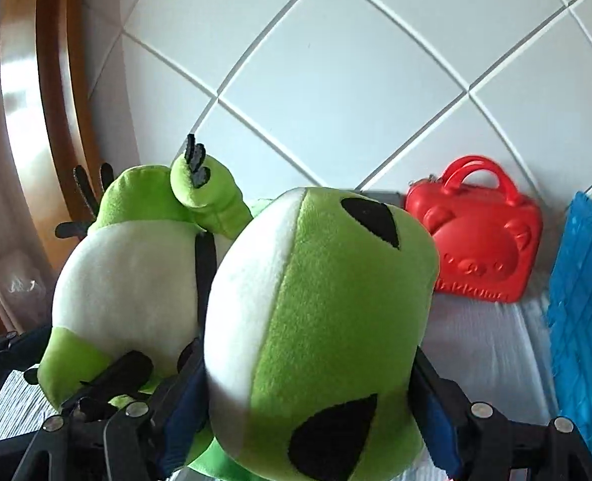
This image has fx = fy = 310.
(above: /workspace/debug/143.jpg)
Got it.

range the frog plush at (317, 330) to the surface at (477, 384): 19.3 in
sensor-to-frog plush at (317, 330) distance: 3.3 in
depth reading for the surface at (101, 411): 3.3 in
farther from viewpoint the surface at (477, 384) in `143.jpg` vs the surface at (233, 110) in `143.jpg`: the surface at (233, 110) in `143.jpg`
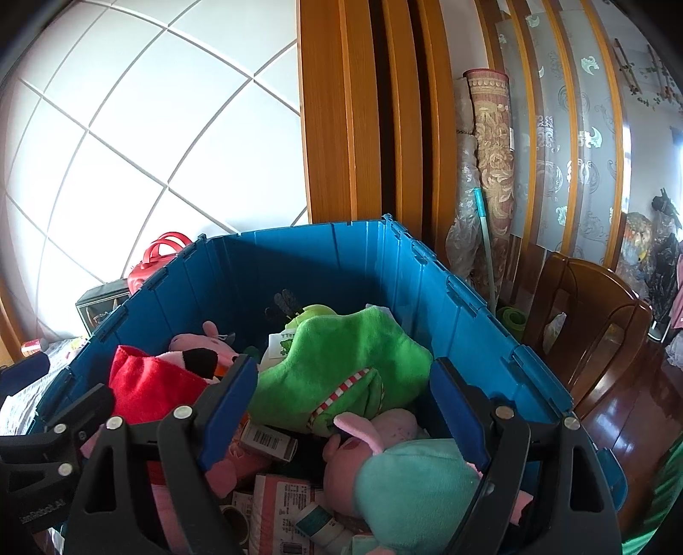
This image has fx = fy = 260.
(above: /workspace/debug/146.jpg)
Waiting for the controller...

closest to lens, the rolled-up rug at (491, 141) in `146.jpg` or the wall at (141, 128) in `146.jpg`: the wall
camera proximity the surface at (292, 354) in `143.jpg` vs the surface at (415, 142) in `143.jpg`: the surface at (292, 354) in `143.jpg`
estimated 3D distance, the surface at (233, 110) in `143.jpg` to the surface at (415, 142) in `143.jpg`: 17.5 in
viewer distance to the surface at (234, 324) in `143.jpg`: 3.5 in
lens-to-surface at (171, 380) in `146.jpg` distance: 6.0 in
